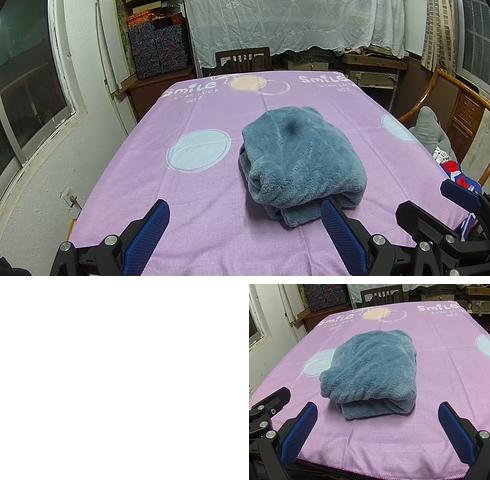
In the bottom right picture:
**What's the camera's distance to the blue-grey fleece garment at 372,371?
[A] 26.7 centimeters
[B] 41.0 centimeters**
[A]

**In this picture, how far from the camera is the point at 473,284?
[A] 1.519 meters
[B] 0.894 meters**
[B]

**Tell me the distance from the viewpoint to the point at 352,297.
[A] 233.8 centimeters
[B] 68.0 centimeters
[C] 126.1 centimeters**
[C]

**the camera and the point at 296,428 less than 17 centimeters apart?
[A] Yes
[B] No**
[A]

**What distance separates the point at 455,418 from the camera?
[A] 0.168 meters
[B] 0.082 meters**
[B]

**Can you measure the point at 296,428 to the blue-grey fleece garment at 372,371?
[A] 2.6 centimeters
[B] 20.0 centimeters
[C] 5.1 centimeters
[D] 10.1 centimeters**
[B]

